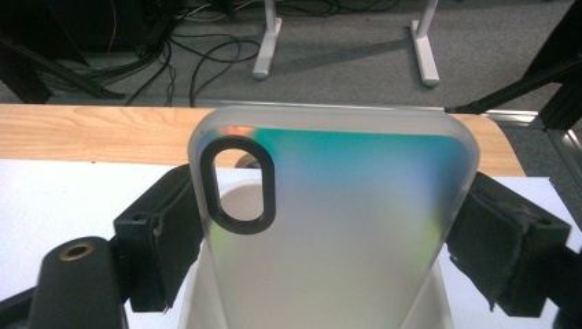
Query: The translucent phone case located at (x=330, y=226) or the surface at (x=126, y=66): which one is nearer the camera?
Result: Closer: the translucent phone case located at (x=330, y=226)
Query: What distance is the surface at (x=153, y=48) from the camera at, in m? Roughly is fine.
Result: The surface at (x=153, y=48) sits about 1.48 m away.
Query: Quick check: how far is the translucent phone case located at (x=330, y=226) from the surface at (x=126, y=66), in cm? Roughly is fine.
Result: Best guess: 162 cm.
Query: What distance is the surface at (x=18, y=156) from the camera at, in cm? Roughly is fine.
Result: Roughly 30 cm from the viewpoint.
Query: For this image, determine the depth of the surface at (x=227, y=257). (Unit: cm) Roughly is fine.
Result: I'd say 8 cm.
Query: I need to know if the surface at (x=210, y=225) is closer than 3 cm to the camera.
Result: Nope
